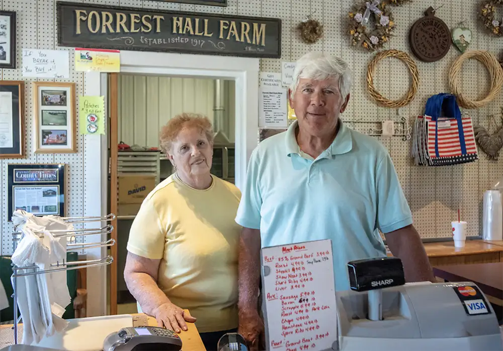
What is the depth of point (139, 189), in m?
4.020
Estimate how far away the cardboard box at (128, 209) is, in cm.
397.9
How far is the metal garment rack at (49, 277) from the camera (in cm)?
118.9
